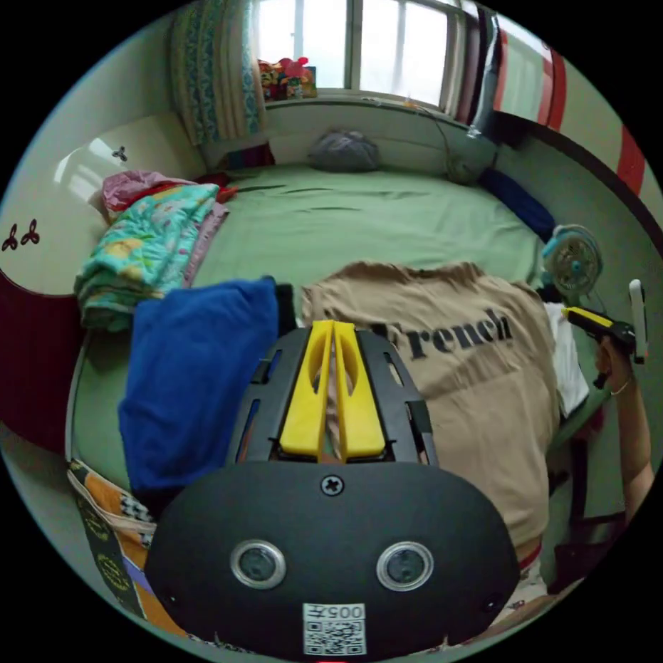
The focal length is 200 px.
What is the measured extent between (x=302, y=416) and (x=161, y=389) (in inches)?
10.32

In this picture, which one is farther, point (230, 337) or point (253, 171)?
point (253, 171)

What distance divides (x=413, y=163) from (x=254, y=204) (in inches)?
44.26

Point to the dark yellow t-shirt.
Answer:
(461,386)

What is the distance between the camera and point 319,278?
18.84 inches

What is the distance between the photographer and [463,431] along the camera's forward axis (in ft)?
0.990

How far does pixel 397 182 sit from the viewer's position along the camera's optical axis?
89.0 cm

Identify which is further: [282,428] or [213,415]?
[213,415]

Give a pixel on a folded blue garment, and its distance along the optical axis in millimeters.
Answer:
(195, 372), 234 millimeters

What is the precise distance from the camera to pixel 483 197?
0.900 meters

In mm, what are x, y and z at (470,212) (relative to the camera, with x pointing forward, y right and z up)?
(749, 693, 600)

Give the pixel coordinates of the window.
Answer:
(352, 38)

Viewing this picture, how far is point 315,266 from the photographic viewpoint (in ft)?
1.649

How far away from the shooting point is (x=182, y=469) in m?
0.186

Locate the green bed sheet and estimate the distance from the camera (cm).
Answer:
[376, 215], 66.6 cm

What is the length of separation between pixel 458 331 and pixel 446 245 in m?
0.352

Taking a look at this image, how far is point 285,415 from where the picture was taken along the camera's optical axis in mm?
72

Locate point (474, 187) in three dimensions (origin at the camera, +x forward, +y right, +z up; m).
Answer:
(1.000, 1.041, 1.060)

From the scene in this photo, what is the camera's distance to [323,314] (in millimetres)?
398

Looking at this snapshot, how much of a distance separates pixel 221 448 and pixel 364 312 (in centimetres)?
35.9

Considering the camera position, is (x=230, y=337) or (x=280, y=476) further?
(x=230, y=337)
